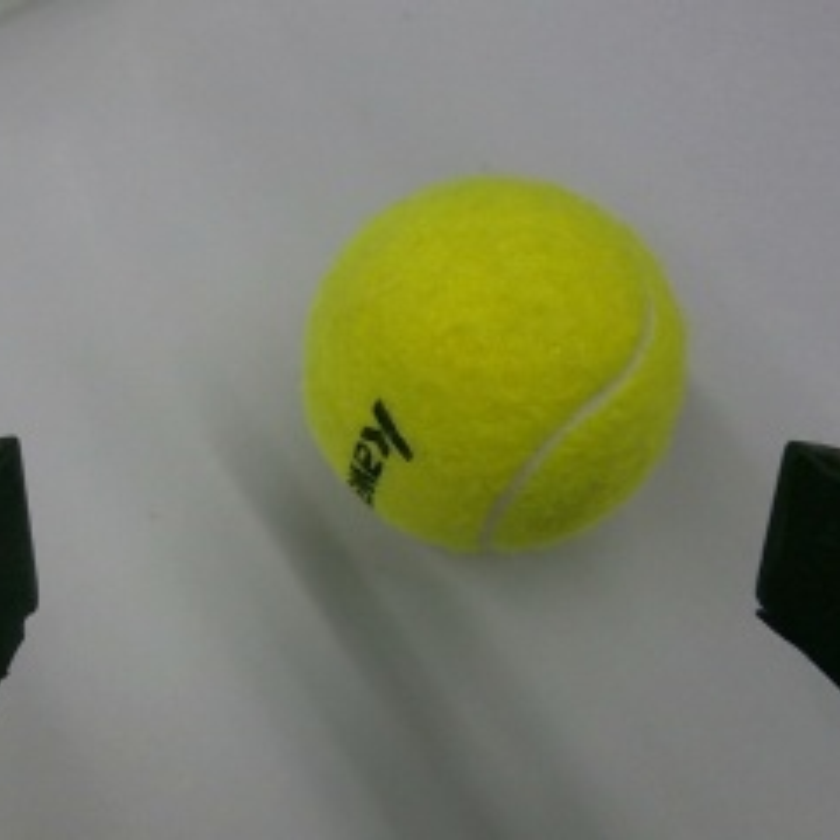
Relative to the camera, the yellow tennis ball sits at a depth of 104 millimeters.
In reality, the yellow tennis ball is 58 millimeters wide.
